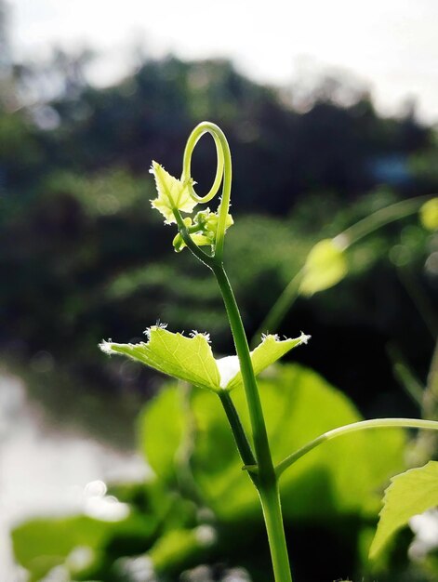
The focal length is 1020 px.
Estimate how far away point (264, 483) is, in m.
0.30
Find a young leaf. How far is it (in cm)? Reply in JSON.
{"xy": [174, 356], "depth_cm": 30.5}
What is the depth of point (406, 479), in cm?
31.2
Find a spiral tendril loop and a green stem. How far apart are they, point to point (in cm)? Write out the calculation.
Spiral tendril loop: pixel (219, 177), depth ≈ 32.0 cm
Green stem: pixel (246, 376), depth ≈ 29.3 cm
Difference across the image ≈ 6.0 cm
Depth difference = 32.0 - 29.3 = 2.7 cm
Total distance = √(difference across the image² + depth difference²) = √(6.0² + 2.7²) = 6.6 cm
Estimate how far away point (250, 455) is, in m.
0.30
